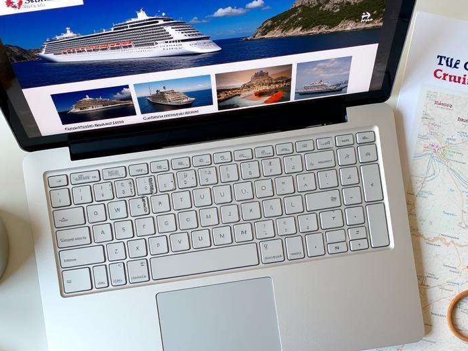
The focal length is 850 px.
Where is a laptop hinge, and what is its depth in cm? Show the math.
Pixel: (205, 130)
Opposite edges: (68, 149), (345, 109)
Span in the image = √((345 − 68)² + (149 − 109)²) = 280 px
Actual span ≈ 24.2 cm
Depth = focal length × actual span ÷ span in the image = 850 × 24.2 ÷ 280 = 73.5 cm
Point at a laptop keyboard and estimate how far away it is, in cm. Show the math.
Pixel: (216, 212)
Opposite edges: (54, 234), (382, 187)
Span in the image = √((382 − 54)² + (234 − 187)²) = 331 px
Actual span ≈ 28.6 cm
Depth = focal length × actual span ÷ span in the image = 850 × 28.6 ÷ 331 = 73.4 cm
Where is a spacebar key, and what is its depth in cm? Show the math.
Pixel: (205, 261)
Opposite edges: (152, 269), (257, 253)
Span in the image = √((257 − 152)² + (269 − 253)²) = 106 px
Actual span ≈ 9.1 cm
Depth = focal length × actual span ÷ span in the image = 850 × 9.1 ÷ 106 = 73.0 cm
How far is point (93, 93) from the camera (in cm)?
68.9
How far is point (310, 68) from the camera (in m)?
0.70
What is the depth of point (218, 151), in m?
0.74
